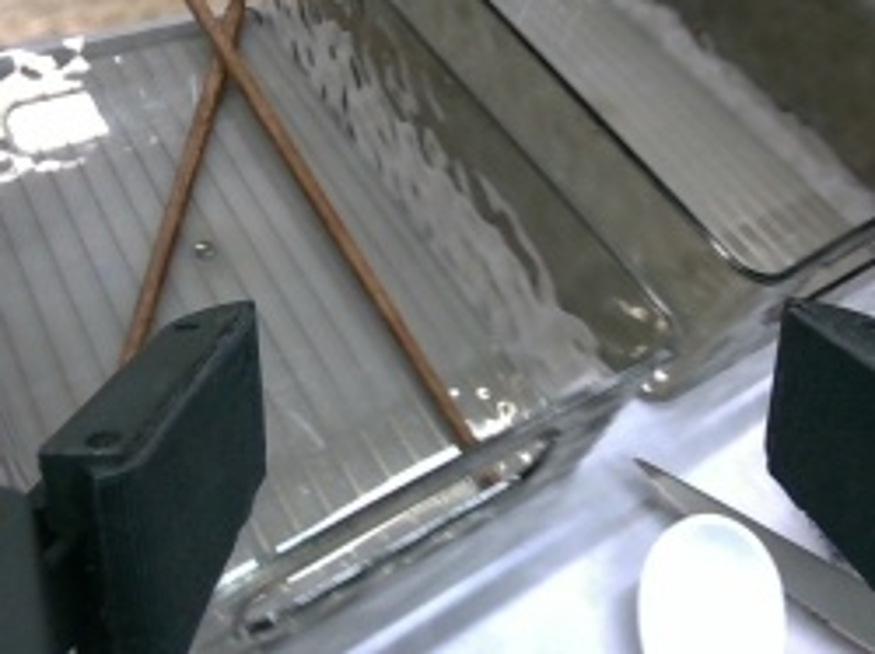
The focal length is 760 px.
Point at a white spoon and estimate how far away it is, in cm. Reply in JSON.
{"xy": [712, 631], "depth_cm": 21.3}
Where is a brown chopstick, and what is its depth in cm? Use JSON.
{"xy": [281, 138], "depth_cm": 29.0}
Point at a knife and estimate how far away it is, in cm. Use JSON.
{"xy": [827, 589], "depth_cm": 22.9}
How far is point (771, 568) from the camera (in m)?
0.216
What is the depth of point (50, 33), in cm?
31.2
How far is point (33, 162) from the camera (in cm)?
27.6
